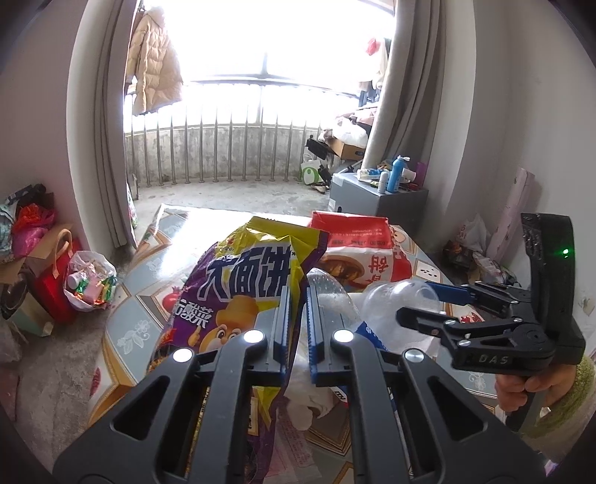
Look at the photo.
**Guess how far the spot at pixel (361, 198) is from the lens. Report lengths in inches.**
46.4

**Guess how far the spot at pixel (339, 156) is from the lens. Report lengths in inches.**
67.6

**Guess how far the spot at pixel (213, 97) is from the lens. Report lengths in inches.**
71.7

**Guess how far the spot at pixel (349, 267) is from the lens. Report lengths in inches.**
11.8

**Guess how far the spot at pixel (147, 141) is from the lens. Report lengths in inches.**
71.5

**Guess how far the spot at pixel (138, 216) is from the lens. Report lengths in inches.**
59.2

